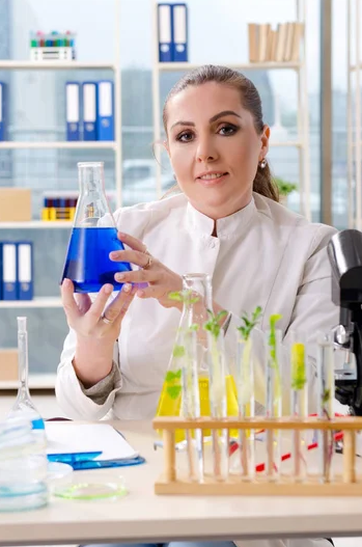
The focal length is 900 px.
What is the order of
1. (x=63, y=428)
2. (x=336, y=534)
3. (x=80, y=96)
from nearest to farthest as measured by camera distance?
(x=336, y=534) → (x=63, y=428) → (x=80, y=96)

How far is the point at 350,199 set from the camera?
16.4ft

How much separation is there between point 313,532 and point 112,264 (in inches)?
18.8

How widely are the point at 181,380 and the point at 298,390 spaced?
14 cm

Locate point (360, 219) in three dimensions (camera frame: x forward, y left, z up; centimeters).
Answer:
(475, -95, 28)

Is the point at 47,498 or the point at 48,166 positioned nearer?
the point at 47,498

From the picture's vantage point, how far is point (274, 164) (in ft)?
17.3

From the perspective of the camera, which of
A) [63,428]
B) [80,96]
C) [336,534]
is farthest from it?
[80,96]

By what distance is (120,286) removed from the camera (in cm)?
128

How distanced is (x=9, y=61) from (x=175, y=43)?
881 mm

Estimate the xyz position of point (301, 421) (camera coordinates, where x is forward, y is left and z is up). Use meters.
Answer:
(1.00, -0.13, -0.17)

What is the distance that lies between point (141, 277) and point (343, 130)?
13.8ft

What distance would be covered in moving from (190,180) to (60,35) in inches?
133

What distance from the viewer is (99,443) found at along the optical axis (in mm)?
1270

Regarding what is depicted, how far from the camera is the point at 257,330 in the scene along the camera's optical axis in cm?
119

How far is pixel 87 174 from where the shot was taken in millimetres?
1307

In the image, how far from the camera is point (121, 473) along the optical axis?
44.7 inches

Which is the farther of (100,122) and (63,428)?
(100,122)

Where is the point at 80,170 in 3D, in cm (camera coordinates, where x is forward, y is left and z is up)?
(131, 15, 15)

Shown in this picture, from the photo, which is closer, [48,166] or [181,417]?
[181,417]

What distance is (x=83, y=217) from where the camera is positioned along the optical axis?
1.29m

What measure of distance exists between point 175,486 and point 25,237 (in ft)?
14.1

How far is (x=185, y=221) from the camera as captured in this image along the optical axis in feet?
5.91
